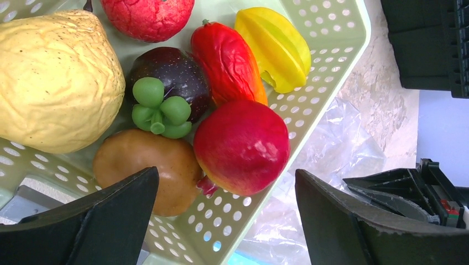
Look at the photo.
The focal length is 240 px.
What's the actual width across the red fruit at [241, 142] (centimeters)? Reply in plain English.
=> It's about 7.2 centimetres across.
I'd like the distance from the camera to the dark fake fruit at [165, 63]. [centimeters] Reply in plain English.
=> The depth is 15.9 centimetres.
